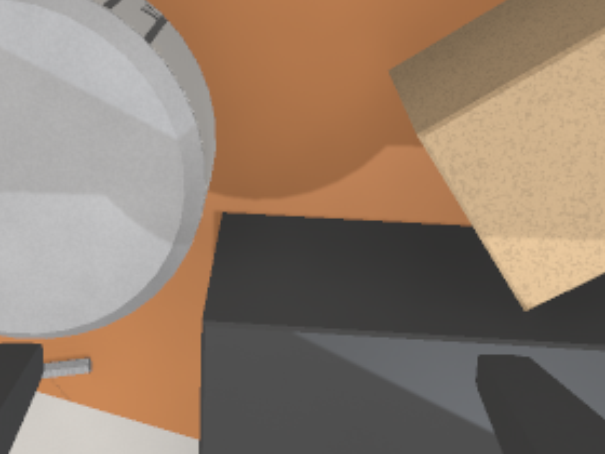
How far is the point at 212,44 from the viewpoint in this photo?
7.55 inches

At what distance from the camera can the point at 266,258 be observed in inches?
7.42

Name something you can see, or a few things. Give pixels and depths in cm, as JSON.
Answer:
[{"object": "can", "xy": [20, 148], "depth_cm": 16.5}]

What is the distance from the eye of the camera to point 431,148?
5.99 inches

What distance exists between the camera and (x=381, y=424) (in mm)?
173
